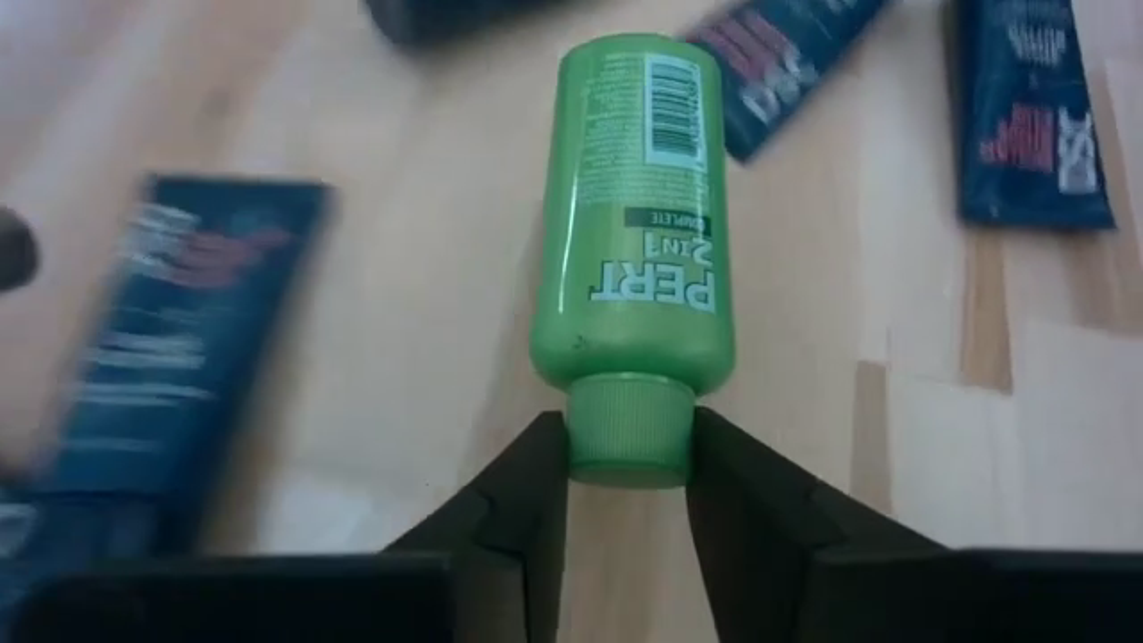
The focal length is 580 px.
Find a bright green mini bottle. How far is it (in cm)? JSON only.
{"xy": [633, 322], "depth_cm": 9.7}
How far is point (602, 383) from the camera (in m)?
0.097
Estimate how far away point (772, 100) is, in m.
0.169
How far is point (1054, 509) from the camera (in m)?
0.140
